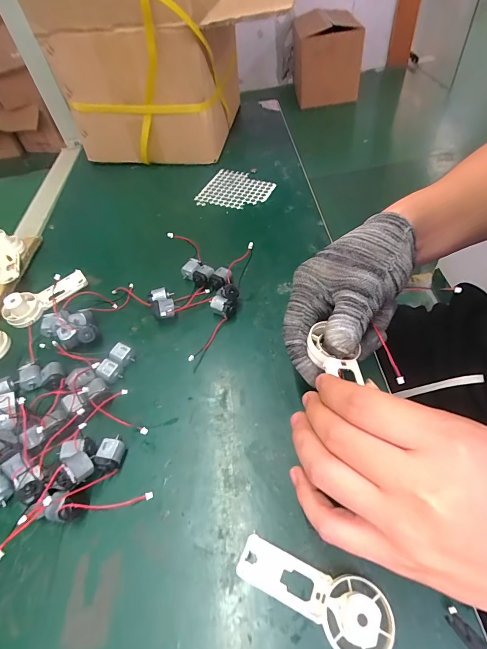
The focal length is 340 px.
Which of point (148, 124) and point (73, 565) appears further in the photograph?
point (148, 124)

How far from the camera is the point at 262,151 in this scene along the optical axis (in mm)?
577

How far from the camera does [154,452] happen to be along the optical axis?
28.0 centimetres

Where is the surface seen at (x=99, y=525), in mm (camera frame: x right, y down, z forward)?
(-105, 147, 246)

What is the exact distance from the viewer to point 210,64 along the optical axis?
477 mm

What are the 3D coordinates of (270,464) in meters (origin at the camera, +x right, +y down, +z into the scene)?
(0.021, 0.111, 0.267)

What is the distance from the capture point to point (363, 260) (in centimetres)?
25.6

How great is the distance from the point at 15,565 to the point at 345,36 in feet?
9.109

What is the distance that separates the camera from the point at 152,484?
10.45 inches

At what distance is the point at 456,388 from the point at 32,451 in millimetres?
418

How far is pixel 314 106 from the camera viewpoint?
216.9 cm

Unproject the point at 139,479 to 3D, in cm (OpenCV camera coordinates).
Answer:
(-8.3, 12.4, 26.9)

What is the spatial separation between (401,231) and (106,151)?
504 millimetres

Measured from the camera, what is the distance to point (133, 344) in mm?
350

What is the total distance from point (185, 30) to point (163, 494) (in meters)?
0.516

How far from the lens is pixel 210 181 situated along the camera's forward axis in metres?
0.520

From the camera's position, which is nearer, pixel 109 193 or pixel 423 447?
pixel 423 447

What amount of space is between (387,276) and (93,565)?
0.958 ft

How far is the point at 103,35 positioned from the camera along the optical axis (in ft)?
1.400

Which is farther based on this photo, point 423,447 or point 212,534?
point 212,534

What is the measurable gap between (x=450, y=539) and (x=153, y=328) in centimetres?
29.8

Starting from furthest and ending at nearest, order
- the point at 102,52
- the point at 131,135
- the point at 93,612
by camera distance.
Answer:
the point at 131,135 > the point at 102,52 > the point at 93,612

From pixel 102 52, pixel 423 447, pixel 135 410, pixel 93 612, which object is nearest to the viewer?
pixel 423 447
